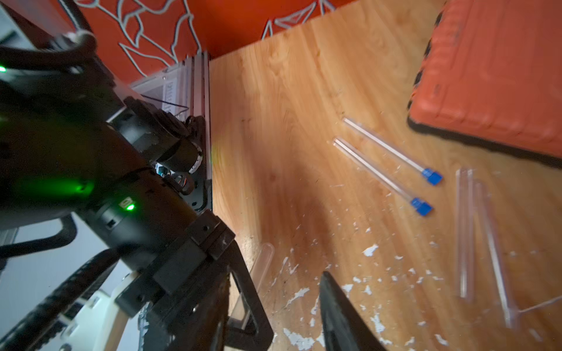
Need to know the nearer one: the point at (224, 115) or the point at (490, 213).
The point at (490, 213) is closest.
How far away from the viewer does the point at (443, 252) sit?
0.239 m or so.
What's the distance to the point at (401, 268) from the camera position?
It's roughly 0.245 m from the lens.
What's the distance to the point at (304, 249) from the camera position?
Close to 0.282 m.
